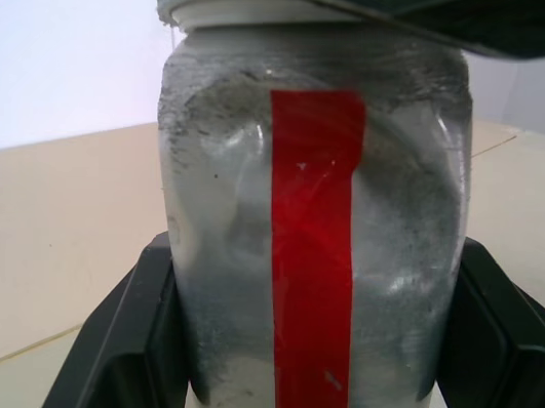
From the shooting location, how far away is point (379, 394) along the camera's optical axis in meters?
0.067

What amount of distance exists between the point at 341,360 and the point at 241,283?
20 millimetres

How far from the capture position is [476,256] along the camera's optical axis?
2.89 inches

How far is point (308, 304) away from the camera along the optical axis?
6.0 cm

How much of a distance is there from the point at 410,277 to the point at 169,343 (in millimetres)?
39

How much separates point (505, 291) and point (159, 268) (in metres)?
0.059

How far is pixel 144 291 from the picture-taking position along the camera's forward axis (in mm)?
66

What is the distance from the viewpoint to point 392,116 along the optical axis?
2.24 inches

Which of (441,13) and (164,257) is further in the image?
(164,257)

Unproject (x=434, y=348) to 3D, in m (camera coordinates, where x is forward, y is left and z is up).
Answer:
(0.069, -0.028, -0.025)

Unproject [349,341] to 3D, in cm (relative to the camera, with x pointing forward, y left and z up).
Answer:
(6.2, -1.2, -2.1)

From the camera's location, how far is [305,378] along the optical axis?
6.5 centimetres

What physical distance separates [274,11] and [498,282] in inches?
2.20

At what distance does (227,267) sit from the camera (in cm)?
6.0

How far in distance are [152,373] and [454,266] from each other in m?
0.049

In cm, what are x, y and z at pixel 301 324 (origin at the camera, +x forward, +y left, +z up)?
(6.1, -0.4, -1.8)

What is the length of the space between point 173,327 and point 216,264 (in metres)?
0.015

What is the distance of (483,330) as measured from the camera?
0.063 metres

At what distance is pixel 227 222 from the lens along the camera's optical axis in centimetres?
5.9
